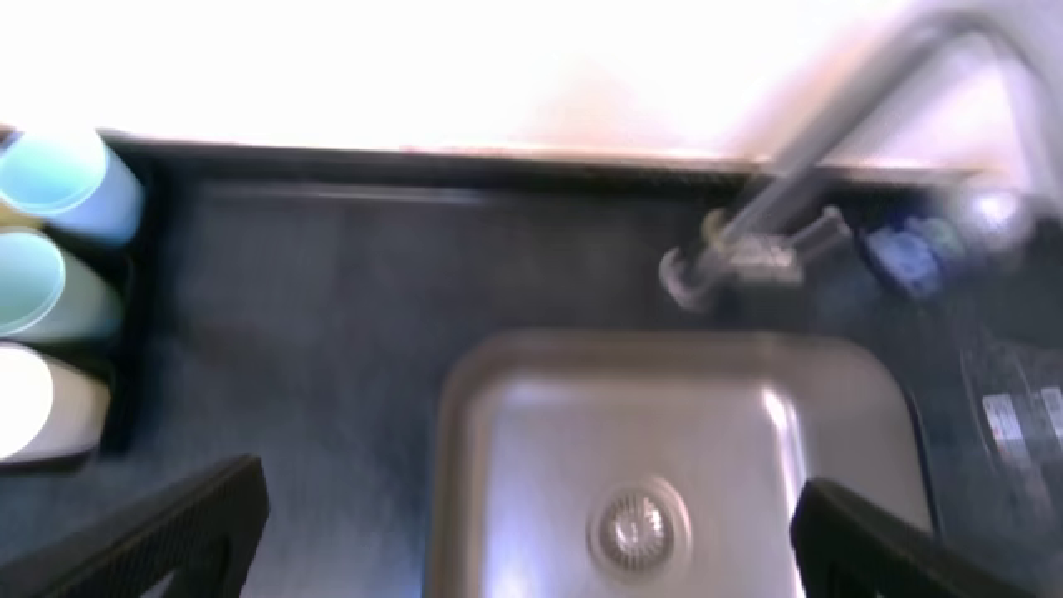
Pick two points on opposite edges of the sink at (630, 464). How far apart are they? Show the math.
Real size ~ 42.3 cm
Edges: (435, 464), (920, 464)
Size in the image = 920 - 435 = 485 px
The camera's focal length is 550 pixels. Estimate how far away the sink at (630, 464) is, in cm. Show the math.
Distance = focal length * real size / size in the image = 550 * 42.3 / 485 = 48.0 cm
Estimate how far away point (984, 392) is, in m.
0.49
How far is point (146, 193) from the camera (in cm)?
46.7
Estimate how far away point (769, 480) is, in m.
0.46
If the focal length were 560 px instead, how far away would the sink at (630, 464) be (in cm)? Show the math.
Distance = focal length * real size / size in the image = 560 * 42.3 / 485 = 48.8 cm
